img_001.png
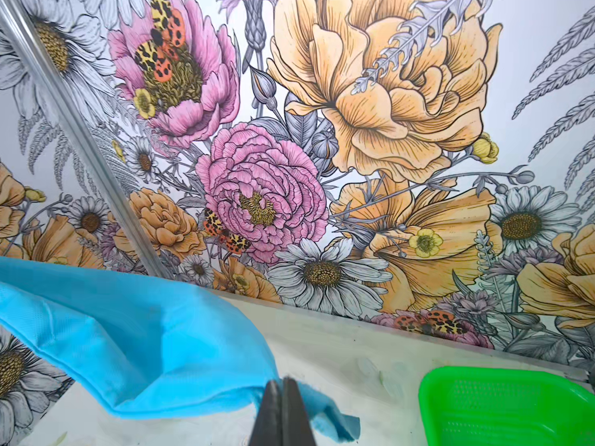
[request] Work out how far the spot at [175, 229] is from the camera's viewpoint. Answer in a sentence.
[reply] Seen from the camera, the spot at [175, 229] lies at a depth of 33.2 inches.
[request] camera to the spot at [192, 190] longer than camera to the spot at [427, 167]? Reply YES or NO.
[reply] YES
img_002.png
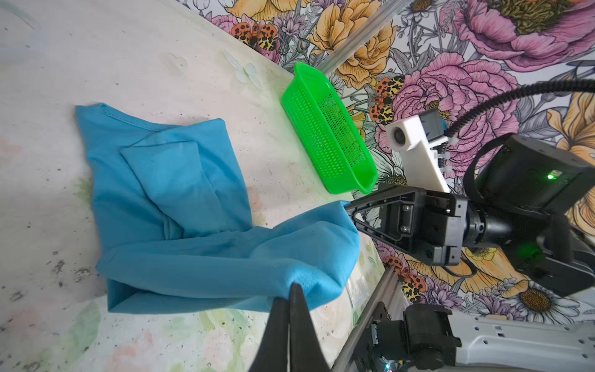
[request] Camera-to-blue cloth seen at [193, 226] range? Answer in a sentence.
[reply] The blue cloth seen at [193, 226] is at a depth of 9.7 inches.
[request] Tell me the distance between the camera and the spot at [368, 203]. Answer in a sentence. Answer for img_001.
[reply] Seen from the camera, the spot at [368, 203] lies at a depth of 22.2 inches.
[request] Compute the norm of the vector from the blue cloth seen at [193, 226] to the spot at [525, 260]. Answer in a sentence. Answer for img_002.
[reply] The estimated distance from the spot at [525, 260] to the blue cloth seen at [193, 226] is 14.8 inches.
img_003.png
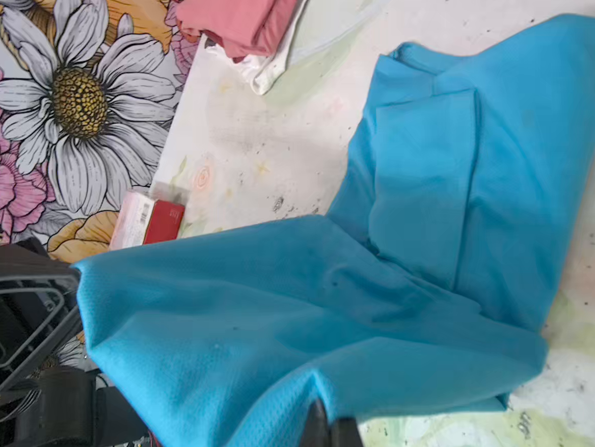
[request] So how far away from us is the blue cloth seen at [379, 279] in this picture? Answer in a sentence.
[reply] The image puts the blue cloth seen at [379, 279] at a depth of 9.0 inches.
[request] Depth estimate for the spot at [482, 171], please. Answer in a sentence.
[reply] The estimated depth of the spot at [482, 171] from the camera is 8.5 inches.
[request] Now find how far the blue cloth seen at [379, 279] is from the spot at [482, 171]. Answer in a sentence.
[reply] The distance of the spot at [482, 171] from the blue cloth seen at [379, 279] is about 3.8 inches.
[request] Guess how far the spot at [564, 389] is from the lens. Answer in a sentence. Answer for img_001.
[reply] From where the picture was taken, the spot at [564, 389] is about 17.9 inches away.
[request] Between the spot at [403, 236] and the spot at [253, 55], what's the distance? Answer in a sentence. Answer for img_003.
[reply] Going straight from the spot at [403, 236] to the spot at [253, 55] covers 11.9 inches.
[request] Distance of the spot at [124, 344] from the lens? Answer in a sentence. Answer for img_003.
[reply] Seen from the camera, the spot at [124, 344] lies at a depth of 5.1 inches.
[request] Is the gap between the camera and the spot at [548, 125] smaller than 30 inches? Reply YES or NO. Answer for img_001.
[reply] YES
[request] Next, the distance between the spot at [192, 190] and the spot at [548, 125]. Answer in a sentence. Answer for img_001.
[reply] A straight line from the spot at [192, 190] to the spot at [548, 125] would be 28.2 inches long.
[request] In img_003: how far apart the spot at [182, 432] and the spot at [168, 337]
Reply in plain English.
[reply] Straight-line distance, the spot at [182, 432] to the spot at [168, 337]: 1.3 inches.
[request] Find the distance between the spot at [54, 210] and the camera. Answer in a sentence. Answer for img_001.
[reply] The spot at [54, 210] appears at a camera distance of 26.4 inches.
